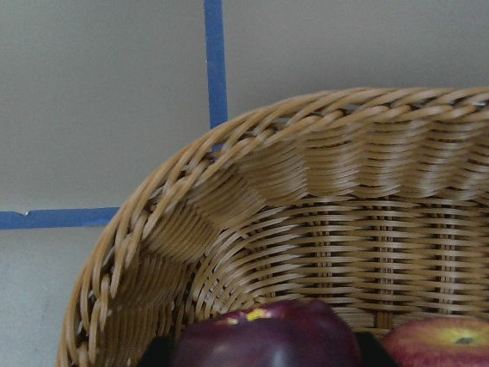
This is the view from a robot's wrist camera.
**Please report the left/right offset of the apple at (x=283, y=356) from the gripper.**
0.5 cm to the right.

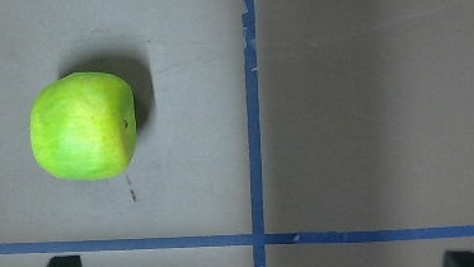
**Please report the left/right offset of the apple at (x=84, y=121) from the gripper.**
10.1 cm to the left.

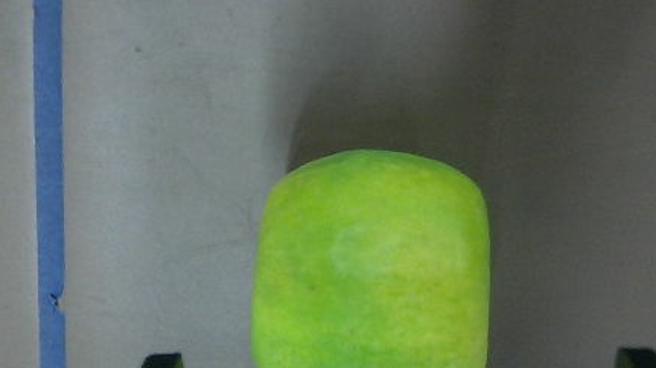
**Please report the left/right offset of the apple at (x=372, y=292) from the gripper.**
0.4 cm to the left.

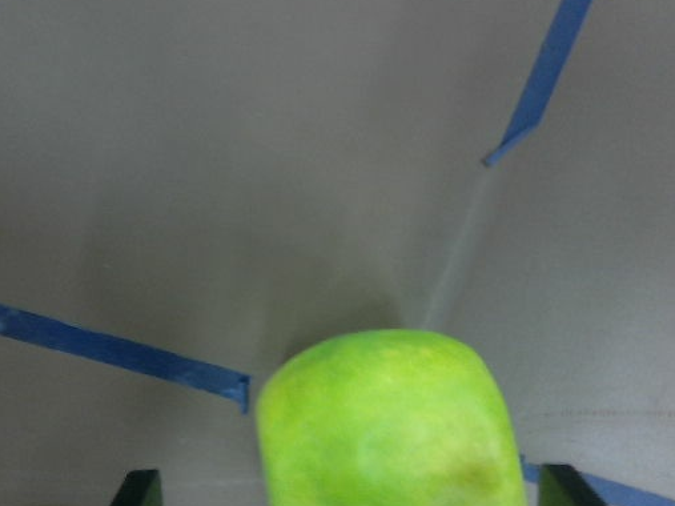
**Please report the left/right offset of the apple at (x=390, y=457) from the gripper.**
1.3 cm to the right.

